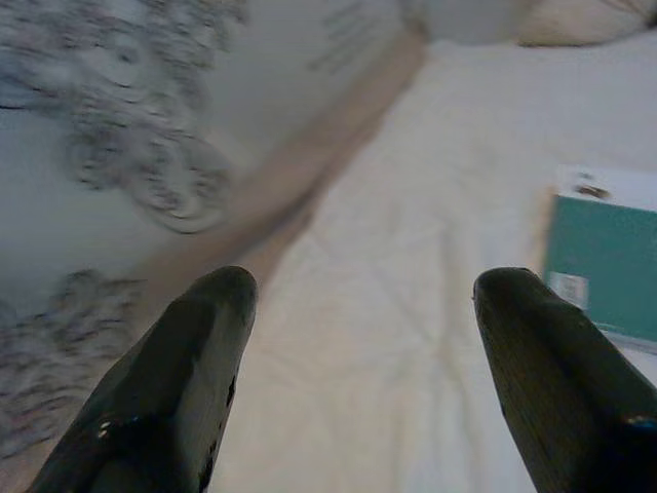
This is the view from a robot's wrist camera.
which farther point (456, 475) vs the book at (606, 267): book at (606, 267)
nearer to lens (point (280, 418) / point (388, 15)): point (280, 418)
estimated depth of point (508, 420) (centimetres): 8.3
